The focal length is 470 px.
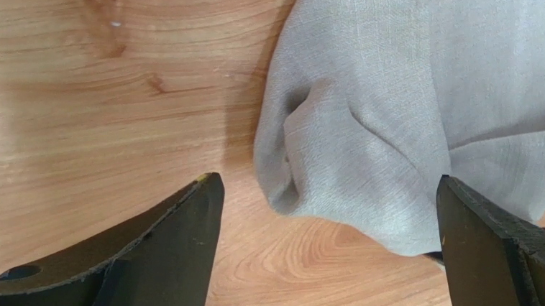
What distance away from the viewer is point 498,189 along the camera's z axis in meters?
0.282

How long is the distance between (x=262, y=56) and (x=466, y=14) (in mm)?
124

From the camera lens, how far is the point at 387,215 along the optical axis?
0.716 feet

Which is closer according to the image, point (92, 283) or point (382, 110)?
point (92, 283)

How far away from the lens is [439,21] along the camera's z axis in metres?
0.238

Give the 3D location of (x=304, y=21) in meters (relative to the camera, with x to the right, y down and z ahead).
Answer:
(0.014, -0.058, 0.202)

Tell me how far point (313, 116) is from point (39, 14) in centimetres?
10.8

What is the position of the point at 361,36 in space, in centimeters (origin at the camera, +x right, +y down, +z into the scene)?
(4.2, -5.5, 21.4)

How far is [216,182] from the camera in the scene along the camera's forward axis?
0.469ft

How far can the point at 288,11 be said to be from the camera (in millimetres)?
203

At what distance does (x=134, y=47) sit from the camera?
182 mm

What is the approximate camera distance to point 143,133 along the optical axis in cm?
19.2

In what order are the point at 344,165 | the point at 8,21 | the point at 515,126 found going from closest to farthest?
the point at 8,21 → the point at 344,165 → the point at 515,126

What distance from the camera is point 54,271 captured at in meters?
0.079

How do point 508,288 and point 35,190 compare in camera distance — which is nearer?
point 508,288

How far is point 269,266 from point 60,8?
0.143 m

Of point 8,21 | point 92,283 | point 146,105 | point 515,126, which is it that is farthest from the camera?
point 515,126

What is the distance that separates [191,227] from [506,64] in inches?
9.12

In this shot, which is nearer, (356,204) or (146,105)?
(146,105)

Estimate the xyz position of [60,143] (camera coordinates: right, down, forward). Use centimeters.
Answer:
(-7.6, -0.4, 18.1)

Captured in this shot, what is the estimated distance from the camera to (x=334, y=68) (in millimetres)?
213

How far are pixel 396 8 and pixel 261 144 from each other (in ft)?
0.304
